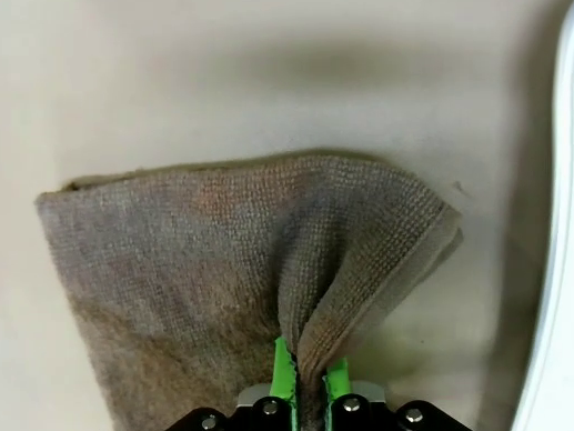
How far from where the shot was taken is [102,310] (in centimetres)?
14.4

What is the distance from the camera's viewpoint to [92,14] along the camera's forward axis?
13.5 centimetres

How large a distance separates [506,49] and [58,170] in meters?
0.174

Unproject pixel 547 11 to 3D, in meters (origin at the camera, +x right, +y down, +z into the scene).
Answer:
(0.085, -0.069, 0.102)

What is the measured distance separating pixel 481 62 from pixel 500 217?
51 millimetres

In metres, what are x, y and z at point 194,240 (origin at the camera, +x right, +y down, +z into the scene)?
(-0.030, 0.008, 0.127)

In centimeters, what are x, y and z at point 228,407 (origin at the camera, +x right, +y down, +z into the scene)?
(-2.3, 7.2, 14.1)

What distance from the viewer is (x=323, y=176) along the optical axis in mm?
119

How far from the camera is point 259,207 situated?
122 mm

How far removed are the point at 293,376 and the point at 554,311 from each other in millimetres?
99

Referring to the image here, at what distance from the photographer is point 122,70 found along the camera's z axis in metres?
0.138

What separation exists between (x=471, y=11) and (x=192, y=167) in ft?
0.352

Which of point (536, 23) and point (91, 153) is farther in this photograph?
point (91, 153)

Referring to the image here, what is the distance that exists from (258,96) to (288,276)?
60 millimetres

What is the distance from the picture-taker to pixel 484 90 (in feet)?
0.376

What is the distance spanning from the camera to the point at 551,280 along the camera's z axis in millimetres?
120

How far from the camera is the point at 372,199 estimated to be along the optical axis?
0.384ft

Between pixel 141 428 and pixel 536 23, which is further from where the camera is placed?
pixel 141 428

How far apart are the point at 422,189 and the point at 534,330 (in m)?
0.072

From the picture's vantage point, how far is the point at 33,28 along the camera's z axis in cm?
14.1
